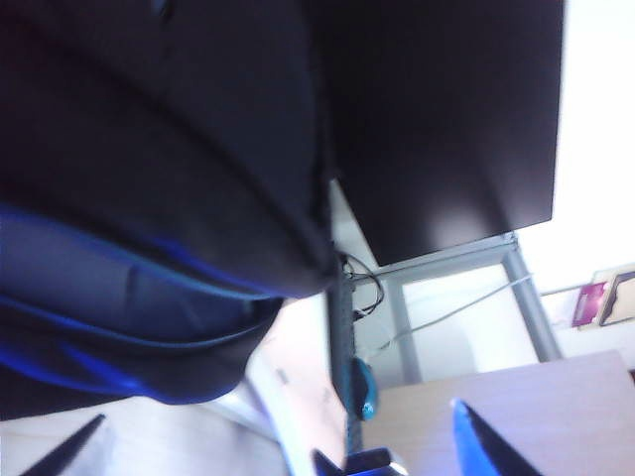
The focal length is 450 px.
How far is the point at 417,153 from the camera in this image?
634mm

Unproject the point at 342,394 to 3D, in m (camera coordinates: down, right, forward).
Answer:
(0.226, 0.025, 0.657)

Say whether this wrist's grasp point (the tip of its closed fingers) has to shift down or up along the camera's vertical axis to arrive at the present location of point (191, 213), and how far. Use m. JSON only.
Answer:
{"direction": "up", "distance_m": 0.046}

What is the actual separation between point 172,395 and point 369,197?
52.2cm

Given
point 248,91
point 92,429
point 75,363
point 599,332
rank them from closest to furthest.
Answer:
point 92,429 < point 75,363 < point 248,91 < point 599,332

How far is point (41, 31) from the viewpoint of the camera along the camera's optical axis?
0.123 m

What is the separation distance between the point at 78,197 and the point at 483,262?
983mm

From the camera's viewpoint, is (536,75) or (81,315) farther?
(536,75)

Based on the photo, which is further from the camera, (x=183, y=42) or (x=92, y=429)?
(x=183, y=42)

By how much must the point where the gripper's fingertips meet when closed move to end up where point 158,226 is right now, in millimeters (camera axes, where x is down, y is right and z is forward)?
(-42, -39, 34)

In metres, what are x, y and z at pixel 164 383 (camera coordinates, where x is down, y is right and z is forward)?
(0.067, -0.075, 0.209)

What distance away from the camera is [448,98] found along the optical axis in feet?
1.860

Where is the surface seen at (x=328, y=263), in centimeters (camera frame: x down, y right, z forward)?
(1.2, 0.1, 22.1)

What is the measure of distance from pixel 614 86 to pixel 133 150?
2.565 ft

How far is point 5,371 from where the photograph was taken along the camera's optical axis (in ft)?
0.604

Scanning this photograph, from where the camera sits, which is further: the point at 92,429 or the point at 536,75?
the point at 536,75

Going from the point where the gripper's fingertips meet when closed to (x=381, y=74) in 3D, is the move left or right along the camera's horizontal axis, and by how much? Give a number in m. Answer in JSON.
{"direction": "right", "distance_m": 0.075}

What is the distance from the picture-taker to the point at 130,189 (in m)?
0.125

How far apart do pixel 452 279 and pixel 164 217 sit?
37.57 inches

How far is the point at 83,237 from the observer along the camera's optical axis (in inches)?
4.61

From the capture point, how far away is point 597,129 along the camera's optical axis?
762 mm

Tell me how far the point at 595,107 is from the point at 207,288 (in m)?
0.771

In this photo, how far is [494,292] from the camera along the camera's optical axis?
0.965 metres

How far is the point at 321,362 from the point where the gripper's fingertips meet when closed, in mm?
564

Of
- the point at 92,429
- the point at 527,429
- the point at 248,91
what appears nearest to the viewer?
the point at 92,429

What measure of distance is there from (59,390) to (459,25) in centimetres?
49.8

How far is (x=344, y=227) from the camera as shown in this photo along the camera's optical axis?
881 mm
